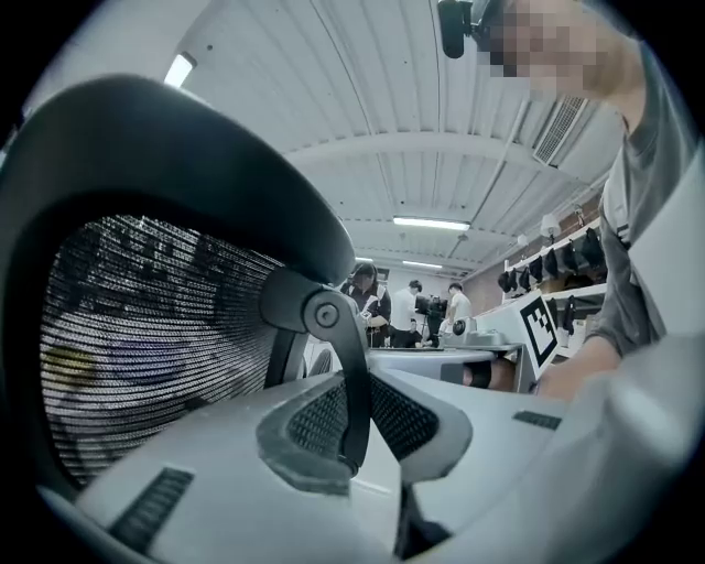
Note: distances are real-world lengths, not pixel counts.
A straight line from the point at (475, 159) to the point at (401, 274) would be 11.9 ft long.
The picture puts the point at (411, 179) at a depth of 6.8 ft.
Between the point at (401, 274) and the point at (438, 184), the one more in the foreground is the point at (438, 184).
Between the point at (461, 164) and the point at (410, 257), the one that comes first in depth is the point at (461, 164).
